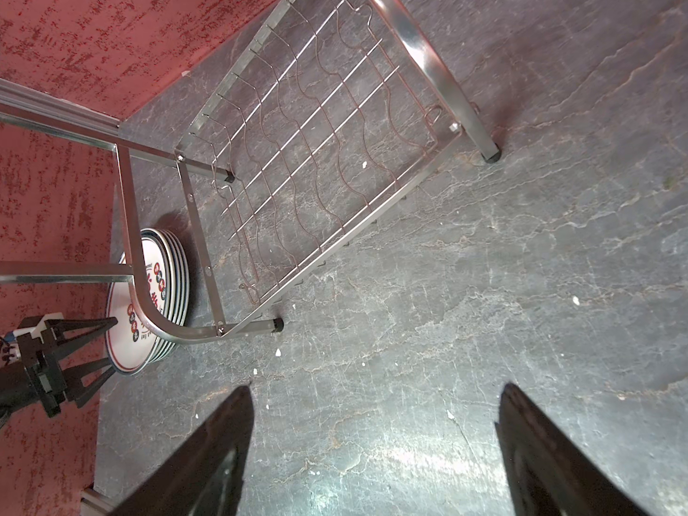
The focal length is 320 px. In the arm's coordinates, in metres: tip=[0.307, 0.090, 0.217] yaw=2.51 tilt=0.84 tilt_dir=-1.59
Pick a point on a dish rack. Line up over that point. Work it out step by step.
Dish rack: pixel (336, 114)
Where the gripper would land: (504, 336)
Error right in the image: about -0.176 m
Error up in the image: about 0.234 m
Image right, in the arm's axes = (cos(yaw), sin(yaw)) = (cos(2.51), sin(2.51)) = (-0.807, 0.590)
Image up, in the arm's axes = (-sin(yaw), cos(yaw)) = (-0.590, -0.807)
Move = error right * image right + error up * image up = -0.176 * (-0.807, 0.590) + 0.234 * (-0.590, -0.807) = (0.004, -0.293) m
New position = tip + move = (0.307, 0.090) + (0.004, -0.293) = (0.311, -0.203) m
Distance to move = sqrt(0.004^2 + (-0.293)^2) = 0.293 m
Already lined up (within 0.02 m)? 0.293 >= 0.02, so no
